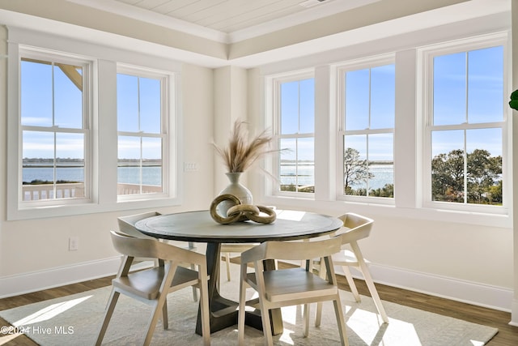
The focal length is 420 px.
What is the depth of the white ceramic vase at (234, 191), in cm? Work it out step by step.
Endpoints: (226, 172), (226, 217)
Physical span ~ 33.8 cm
Span in the image = 217 - 172 = 45 px
Distance from the camera = focal length * physical span / span in the image = 420 * 33.8 / 45 = 315.5 cm
